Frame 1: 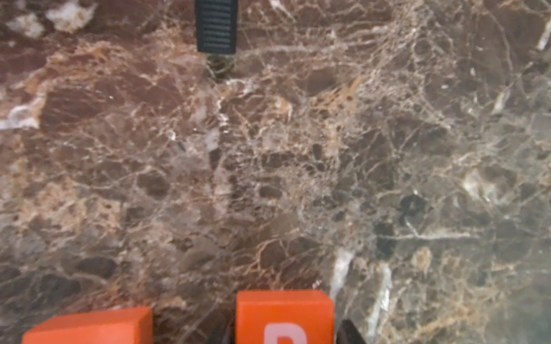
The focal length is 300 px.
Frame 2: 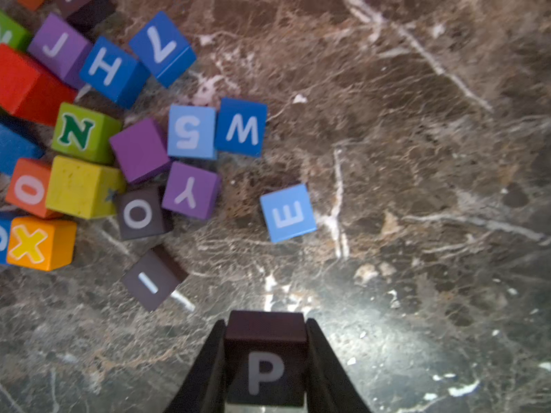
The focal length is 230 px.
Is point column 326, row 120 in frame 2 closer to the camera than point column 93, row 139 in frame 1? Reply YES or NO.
NO
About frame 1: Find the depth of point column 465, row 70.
12.6 centimeters
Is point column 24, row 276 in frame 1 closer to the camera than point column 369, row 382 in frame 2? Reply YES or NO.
YES
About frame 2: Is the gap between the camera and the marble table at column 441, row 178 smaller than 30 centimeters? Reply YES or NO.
YES
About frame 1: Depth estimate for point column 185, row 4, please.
11.4 centimeters
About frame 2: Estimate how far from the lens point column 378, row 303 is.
16.8 centimeters
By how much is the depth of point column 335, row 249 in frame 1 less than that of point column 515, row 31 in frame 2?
5.0 centimeters
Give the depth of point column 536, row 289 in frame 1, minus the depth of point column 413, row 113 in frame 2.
-4.4 centimeters
